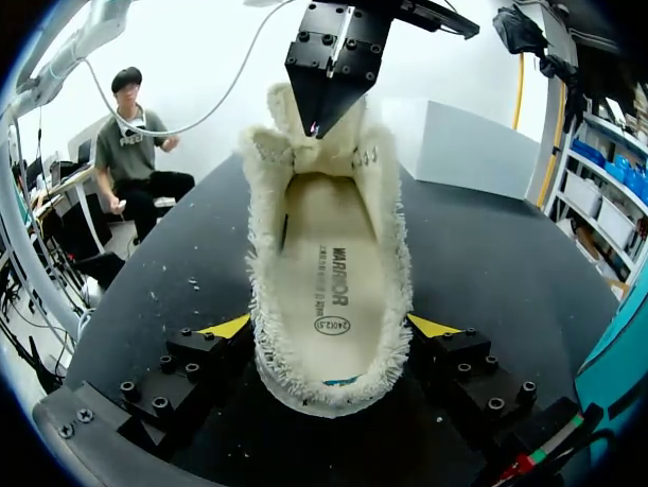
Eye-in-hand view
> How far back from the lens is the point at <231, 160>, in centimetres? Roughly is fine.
about 43 centimetres
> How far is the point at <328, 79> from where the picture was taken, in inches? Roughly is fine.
about 3 inches
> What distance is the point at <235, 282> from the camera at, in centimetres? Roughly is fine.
about 15 centimetres
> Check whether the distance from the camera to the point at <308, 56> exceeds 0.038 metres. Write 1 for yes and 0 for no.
1
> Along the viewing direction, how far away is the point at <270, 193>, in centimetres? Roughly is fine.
about 11 centimetres
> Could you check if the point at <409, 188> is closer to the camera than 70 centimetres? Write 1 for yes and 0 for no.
1
